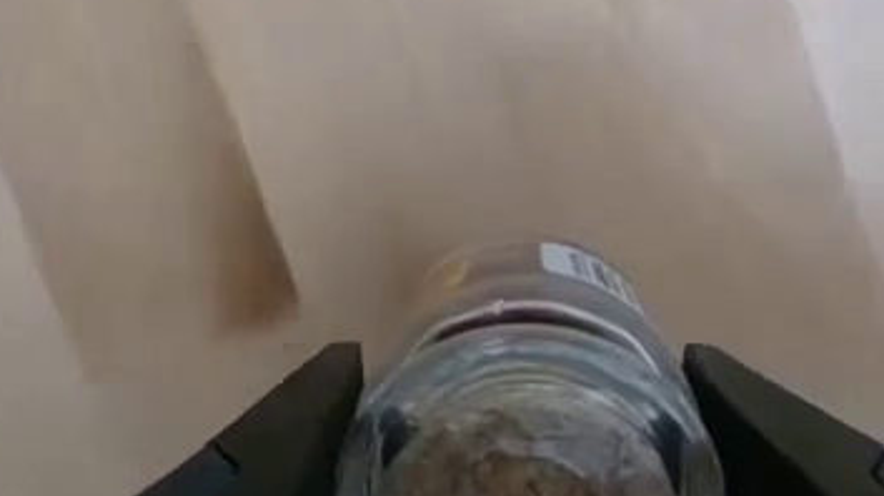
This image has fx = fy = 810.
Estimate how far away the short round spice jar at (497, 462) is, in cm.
7.5
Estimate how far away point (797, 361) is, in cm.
13.2
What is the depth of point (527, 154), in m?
0.134
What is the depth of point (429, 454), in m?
0.072
